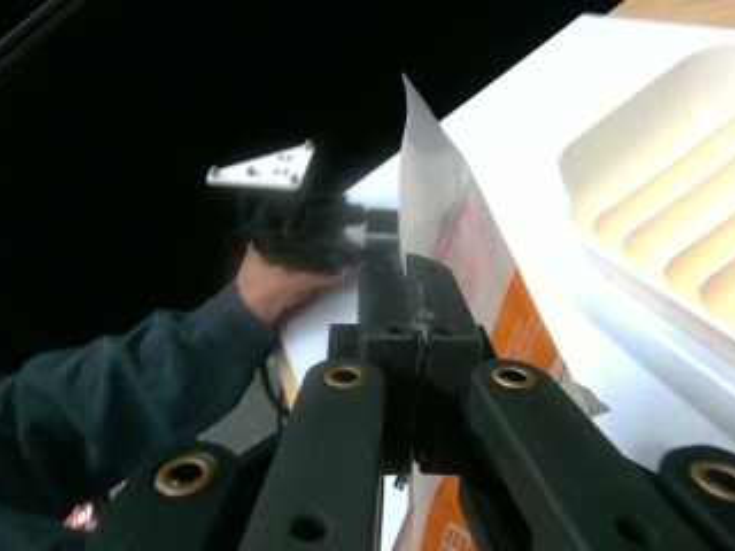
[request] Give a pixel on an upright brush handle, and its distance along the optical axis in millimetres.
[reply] no upright brush handle in this image
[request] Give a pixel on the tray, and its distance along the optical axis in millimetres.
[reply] column 598, row 138, 329mm
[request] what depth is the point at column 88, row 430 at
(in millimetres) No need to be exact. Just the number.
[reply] 457
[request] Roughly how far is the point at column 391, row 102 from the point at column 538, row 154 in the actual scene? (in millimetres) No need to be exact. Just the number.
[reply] 867
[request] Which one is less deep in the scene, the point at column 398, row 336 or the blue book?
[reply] blue book not visible
